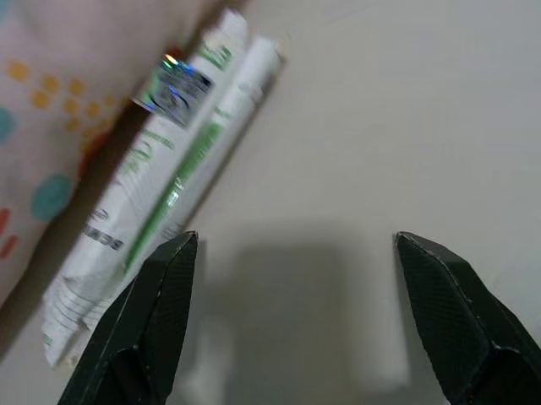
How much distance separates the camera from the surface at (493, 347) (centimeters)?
6.4 centimeters.

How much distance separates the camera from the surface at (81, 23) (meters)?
0.113 meters.

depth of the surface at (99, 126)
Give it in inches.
5.3 inches.

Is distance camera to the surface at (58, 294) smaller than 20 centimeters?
Yes.

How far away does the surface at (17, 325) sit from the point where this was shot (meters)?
0.134 meters.

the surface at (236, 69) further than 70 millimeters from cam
Yes.

